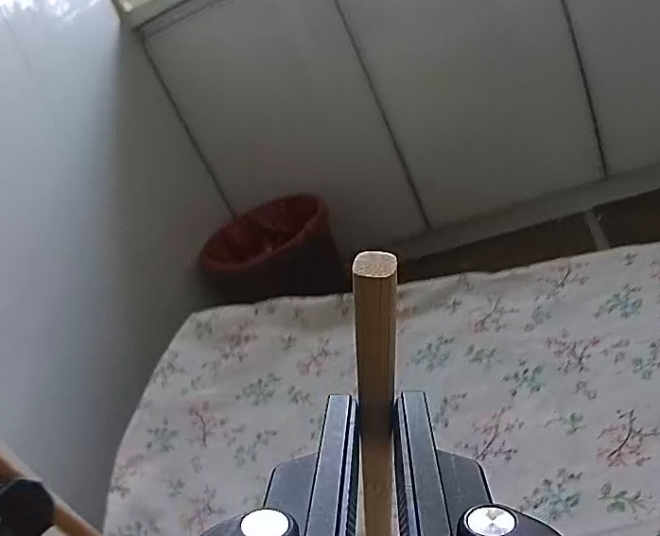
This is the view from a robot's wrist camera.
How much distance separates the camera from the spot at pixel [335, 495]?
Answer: About 9 centimeters from the camera.
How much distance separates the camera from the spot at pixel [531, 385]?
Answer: About 49 centimeters from the camera.
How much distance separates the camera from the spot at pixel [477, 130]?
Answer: About 109 centimeters from the camera.
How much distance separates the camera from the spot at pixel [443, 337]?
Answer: About 59 centimeters from the camera.
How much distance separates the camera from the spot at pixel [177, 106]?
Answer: About 114 centimeters from the camera.
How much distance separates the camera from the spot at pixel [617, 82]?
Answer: About 99 centimeters from the camera.
